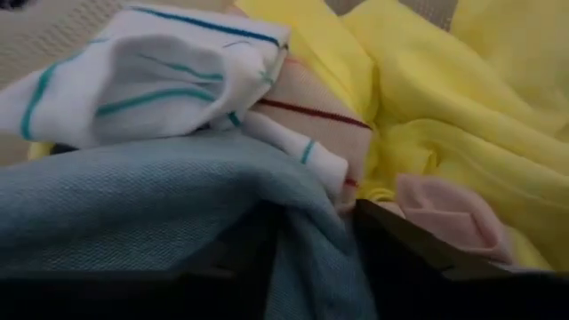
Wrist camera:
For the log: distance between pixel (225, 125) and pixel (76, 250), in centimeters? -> 5.7 cm.
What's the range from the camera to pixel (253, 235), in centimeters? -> 7.6 cm.
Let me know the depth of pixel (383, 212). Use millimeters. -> 92 mm.
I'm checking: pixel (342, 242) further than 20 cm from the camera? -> No.
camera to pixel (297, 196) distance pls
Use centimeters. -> 8.5 cm.
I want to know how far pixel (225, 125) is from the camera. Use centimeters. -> 10.2 cm.
